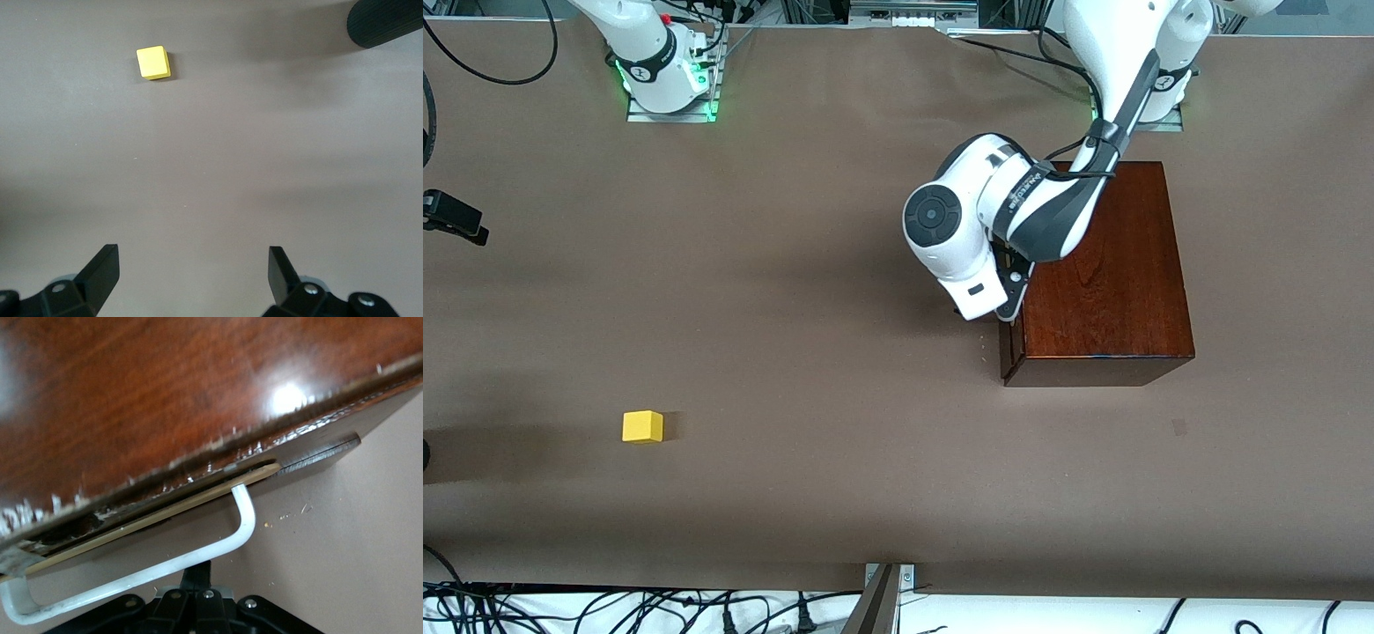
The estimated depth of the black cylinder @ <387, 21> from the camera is fifteen inches.
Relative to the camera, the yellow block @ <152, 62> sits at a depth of eighteen inches.
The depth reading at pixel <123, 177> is twenty-two inches.
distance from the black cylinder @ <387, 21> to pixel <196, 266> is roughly twenty-three inches
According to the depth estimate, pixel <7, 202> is twenty-three inches from the camera.
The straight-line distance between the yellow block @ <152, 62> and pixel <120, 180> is ten inches.
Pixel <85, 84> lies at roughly twenty-one inches from the camera.
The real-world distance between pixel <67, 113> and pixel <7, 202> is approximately ten inches.
